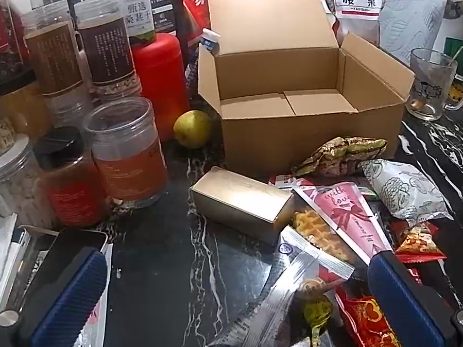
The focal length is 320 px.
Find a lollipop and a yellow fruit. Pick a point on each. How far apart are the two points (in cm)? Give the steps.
Lollipop: at (316, 317), depth ≈ 22.2 cm
Yellow fruit: at (192, 128), depth ≈ 43.1 cm
Gap in the image plane ≈ 20.7 cm
Depth gap = 43.1 - 22.2 = 20.9 cm
Total distance = sqrt(gap in the image plane^2 + depth gap^2) = sqrt(20.7^2 + 20.9^2) = 29.4 cm
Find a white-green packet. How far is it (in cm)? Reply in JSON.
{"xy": [406, 188], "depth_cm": 28.8}
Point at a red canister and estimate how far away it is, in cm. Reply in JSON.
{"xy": [161, 72], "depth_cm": 42.1}
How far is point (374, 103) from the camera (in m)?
0.445
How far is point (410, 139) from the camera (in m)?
0.439
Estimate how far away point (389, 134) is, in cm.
37.8
